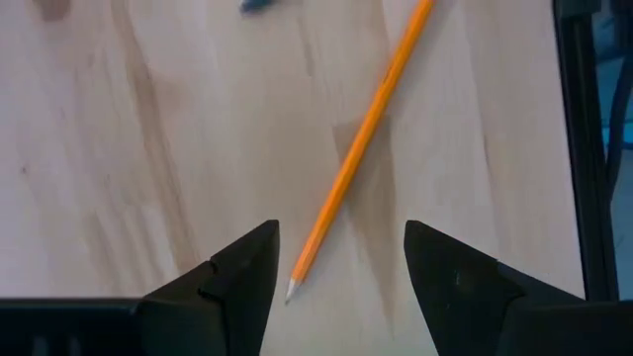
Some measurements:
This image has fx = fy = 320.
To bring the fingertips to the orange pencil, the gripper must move 1.6cm left, 4.4cm down and 5.0cm forward.
